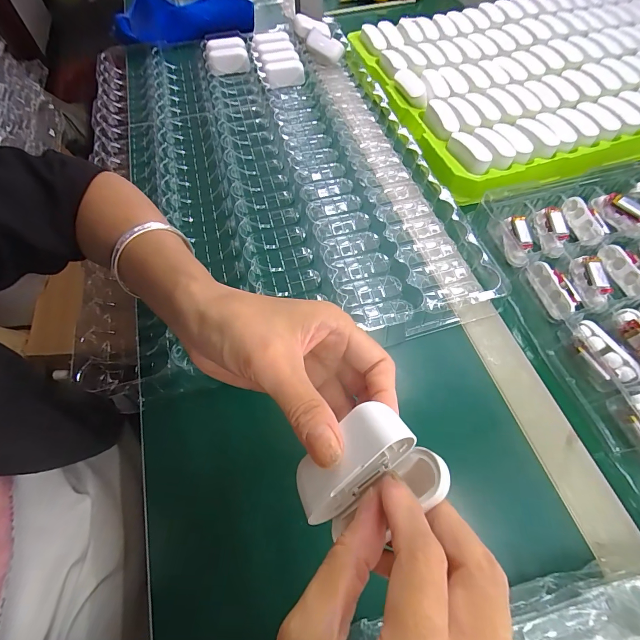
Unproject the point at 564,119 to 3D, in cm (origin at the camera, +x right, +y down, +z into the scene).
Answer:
(30.8, -25.2, 42.9)

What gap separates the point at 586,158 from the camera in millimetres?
410

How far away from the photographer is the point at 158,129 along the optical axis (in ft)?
1.49

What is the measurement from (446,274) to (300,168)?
0.23m

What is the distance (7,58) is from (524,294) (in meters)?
1.24

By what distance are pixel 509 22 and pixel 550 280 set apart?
1.599ft

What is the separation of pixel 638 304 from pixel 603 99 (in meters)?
0.30

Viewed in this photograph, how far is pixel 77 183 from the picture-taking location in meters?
0.27

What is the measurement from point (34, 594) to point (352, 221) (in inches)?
16.50

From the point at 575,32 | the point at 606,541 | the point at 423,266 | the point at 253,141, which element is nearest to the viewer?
the point at 606,541

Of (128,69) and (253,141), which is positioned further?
(128,69)

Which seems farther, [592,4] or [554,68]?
[592,4]

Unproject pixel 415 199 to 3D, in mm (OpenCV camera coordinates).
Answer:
(112, -142, 402)

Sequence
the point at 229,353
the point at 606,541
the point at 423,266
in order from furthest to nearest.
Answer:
the point at 423,266 → the point at 606,541 → the point at 229,353

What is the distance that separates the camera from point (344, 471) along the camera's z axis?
0.503ft

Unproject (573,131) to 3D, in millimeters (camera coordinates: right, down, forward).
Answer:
(307, -227, 412)

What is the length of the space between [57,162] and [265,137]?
271mm

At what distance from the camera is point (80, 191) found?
0.892 ft

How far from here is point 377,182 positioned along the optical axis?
1.367 feet

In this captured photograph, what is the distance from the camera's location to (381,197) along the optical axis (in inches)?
15.88

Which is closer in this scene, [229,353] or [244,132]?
[229,353]

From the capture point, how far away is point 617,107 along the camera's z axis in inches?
17.17

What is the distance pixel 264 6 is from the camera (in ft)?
2.25
